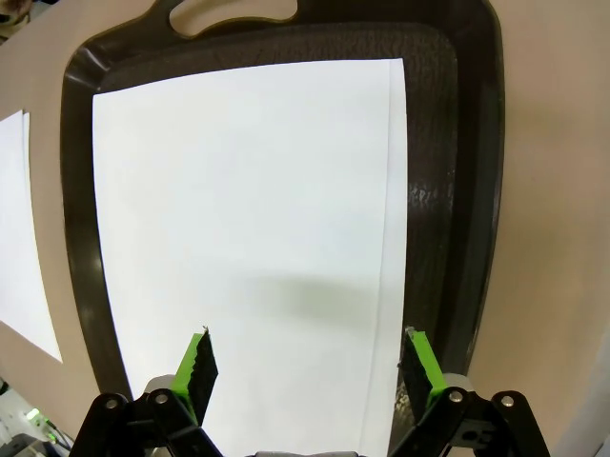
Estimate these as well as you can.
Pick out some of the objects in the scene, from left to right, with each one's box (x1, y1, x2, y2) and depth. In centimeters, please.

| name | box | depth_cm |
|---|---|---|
| white paper sheet | [0, 111, 62, 362] | 33.4 |
| dark brown tray | [61, 0, 503, 398] | 14.3 |
| white paper sheet | [93, 61, 407, 456] | 19.5 |

